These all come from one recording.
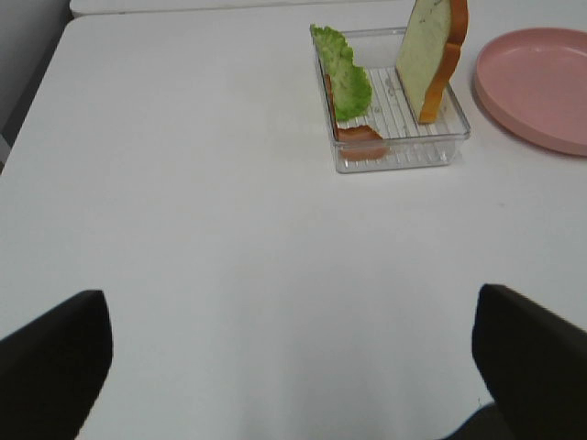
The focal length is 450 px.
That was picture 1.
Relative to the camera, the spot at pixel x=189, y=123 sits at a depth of 20.4 inches.
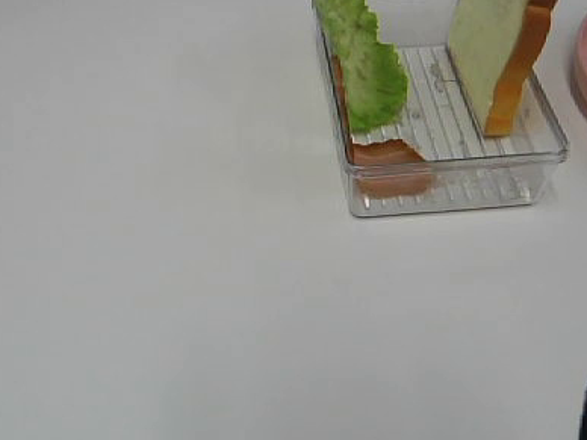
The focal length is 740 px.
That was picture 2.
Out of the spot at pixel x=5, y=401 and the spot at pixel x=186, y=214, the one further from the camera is the spot at pixel x=186, y=214.
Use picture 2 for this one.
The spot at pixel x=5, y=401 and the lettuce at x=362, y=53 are 13.1 inches apart.
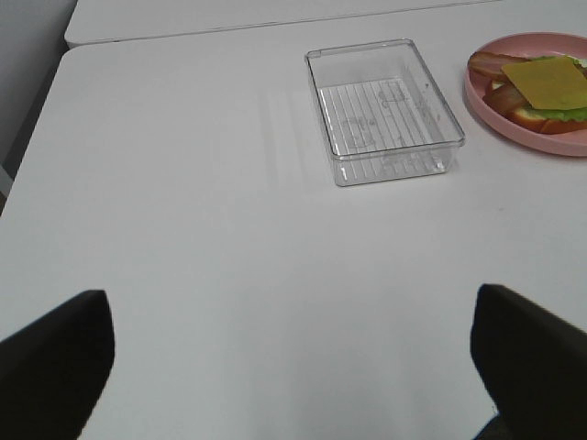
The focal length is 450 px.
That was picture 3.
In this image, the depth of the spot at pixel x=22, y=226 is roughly 18.1 inches.
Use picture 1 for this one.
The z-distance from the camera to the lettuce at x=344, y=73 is 21.1 inches.
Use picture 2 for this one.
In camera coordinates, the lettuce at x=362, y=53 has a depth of 21.4 inches.
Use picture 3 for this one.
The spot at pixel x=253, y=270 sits 16.2 inches from the camera.
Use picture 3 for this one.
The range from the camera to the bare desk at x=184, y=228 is 17.6 inches.
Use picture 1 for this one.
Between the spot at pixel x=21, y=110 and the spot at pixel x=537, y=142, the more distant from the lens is the spot at pixel x=21, y=110.
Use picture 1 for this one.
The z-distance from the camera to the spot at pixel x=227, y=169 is 18.6 inches.
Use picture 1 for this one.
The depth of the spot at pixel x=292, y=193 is 17.8 inches.
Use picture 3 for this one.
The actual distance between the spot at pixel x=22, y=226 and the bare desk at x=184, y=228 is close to 6.5 inches.
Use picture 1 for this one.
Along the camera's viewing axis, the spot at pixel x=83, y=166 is 18.8 inches out.
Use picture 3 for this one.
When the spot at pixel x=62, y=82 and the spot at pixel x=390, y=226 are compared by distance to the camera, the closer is the spot at pixel x=390, y=226.
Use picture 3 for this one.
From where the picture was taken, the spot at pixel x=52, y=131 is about 21.8 inches away.
